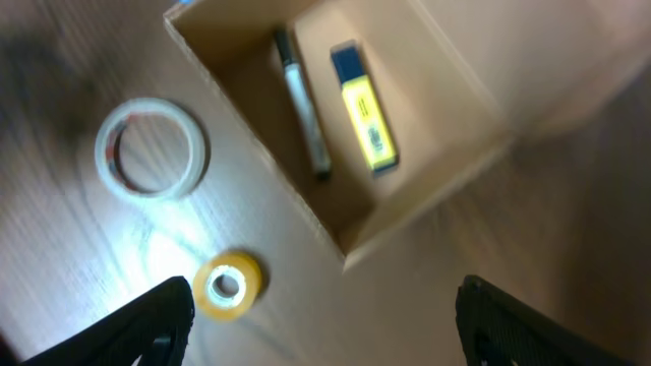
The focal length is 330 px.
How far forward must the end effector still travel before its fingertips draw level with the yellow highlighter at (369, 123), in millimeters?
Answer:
213 millimeters
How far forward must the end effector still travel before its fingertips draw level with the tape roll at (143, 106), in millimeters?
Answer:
221 millimeters
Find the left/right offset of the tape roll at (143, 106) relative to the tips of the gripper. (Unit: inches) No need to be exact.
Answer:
Left 6 inches
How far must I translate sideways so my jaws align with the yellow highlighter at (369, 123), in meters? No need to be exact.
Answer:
Right 0.04 meters
